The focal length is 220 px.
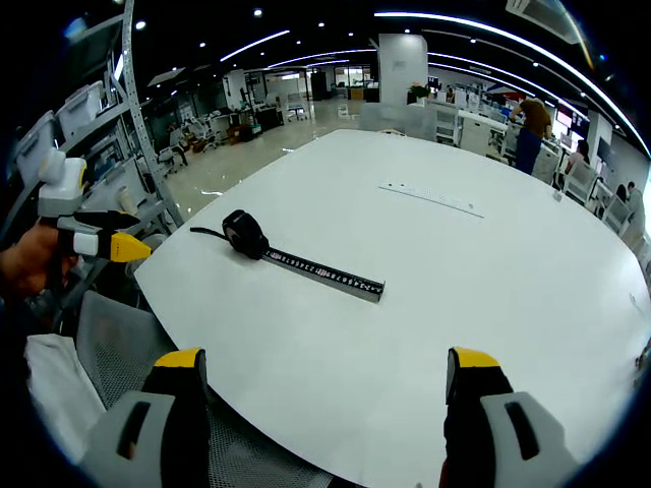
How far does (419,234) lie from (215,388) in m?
0.451

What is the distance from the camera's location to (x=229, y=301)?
330 millimetres

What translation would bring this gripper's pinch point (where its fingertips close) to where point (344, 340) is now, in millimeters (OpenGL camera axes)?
(16, -60, -148)

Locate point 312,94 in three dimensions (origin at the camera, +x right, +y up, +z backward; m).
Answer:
(-0.517, 4.765, -5.266)

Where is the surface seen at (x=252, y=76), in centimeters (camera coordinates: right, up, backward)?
(-215.5, 486.8, -425.6)

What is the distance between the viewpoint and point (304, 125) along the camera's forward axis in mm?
4542

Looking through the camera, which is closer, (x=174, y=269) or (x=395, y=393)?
(x=395, y=393)

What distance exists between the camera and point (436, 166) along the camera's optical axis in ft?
2.156

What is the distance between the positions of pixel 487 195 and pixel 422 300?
1.542 ft

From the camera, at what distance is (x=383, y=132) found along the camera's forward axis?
40.85 inches

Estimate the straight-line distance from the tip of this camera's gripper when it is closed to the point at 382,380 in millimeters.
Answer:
156

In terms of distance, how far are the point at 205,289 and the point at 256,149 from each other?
12.689 feet

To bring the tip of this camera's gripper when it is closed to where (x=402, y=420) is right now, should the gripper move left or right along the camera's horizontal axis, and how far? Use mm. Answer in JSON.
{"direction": "right", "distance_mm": 82}

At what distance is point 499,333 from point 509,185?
0.642 m

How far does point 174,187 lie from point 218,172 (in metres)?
0.897

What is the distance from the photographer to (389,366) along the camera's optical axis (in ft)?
0.787

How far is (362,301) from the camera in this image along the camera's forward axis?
314 millimetres

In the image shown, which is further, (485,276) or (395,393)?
(485,276)

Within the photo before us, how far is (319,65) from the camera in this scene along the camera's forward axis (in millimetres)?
4666

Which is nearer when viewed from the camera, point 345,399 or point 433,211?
point 345,399

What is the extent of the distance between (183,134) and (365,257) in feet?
19.509

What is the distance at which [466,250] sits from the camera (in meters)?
0.367

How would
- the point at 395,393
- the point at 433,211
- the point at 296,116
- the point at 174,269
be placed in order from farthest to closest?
the point at 296,116 → the point at 433,211 → the point at 174,269 → the point at 395,393

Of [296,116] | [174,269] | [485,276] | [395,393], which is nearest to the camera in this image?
[395,393]

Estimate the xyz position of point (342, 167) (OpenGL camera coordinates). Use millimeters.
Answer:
(41, 274, -670)

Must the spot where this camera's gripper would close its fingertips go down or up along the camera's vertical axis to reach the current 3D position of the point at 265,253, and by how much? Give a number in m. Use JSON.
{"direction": "up", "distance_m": 0.056}

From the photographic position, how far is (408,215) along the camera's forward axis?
0.459 metres
